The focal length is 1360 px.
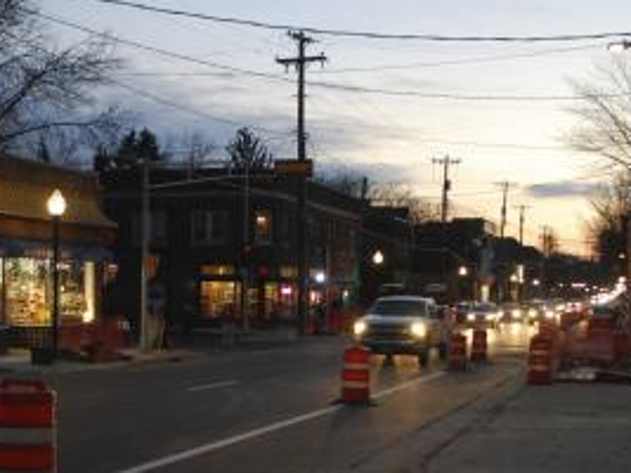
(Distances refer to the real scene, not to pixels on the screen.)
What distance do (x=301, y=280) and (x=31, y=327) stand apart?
2069cm

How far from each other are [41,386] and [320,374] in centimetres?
2031

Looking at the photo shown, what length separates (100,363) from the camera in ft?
119

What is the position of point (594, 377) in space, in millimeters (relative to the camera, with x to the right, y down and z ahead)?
(5813, 2935, 28215)

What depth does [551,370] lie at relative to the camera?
27.7 meters

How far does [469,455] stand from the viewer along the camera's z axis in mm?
14599

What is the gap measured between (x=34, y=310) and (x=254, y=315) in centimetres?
3052

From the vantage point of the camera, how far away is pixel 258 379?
93.5 ft

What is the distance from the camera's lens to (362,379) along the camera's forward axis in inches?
869

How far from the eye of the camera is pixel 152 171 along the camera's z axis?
77.3 metres

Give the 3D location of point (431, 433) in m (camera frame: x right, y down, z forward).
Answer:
(1.47, 2.51, 17.15)

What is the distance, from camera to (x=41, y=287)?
141 ft

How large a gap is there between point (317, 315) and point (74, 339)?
30.8 metres

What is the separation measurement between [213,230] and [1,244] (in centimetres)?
3225

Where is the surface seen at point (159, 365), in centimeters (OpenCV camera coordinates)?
(-421, 348, 3647)

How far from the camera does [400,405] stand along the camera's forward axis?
22188mm

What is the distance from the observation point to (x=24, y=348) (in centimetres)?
4110
